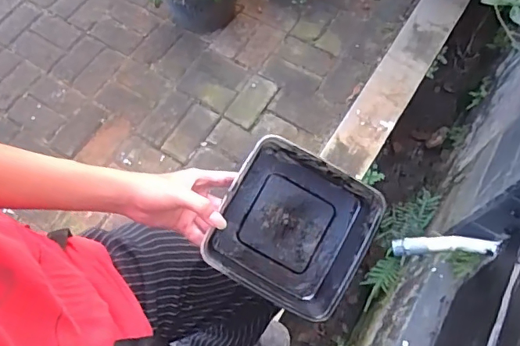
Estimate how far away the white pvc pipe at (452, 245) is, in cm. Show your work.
Opposite edges: (391, 246), (500, 245)
Actual span ≈ 25.5 cm
Span in pixels = √((500 - 391)² + (246 - 245)²) = 109 px
Focal length ≈ 480 px
Depth = focal length × actual span / span in pixels = 480 × 25.5 / 109 = 112.3 cm
